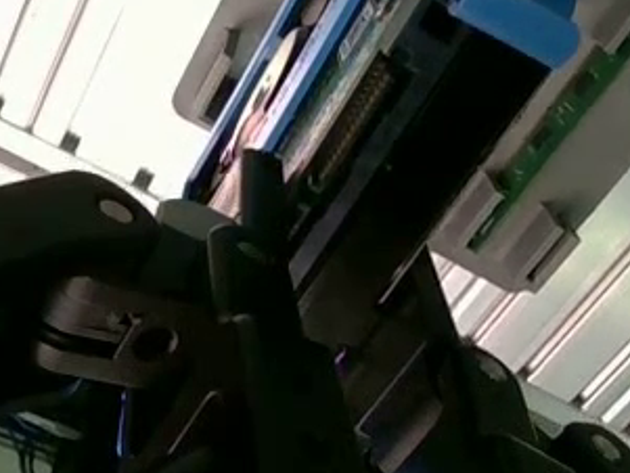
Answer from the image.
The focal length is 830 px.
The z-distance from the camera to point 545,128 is 39 cm.
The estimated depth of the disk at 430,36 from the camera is 13 cm.
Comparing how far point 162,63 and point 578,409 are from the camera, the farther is point 578,409.
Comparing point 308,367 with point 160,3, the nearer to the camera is point 308,367.
